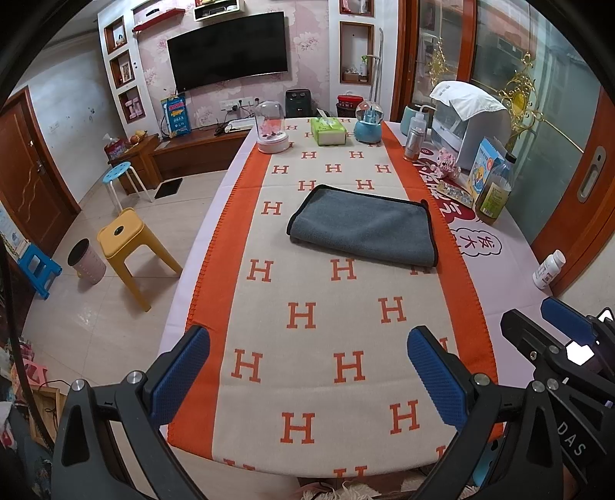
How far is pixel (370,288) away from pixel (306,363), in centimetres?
Around 16.5 centimeters, point to point.
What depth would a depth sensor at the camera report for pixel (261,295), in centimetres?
Estimated at 39.1 centimeters.
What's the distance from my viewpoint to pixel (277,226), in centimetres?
It's roughly 49.2 centimeters from the lens.
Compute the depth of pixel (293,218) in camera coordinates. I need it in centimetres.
Around 45.7 centimeters.
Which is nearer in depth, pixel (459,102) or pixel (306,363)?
Pixel (306,363), it seems.
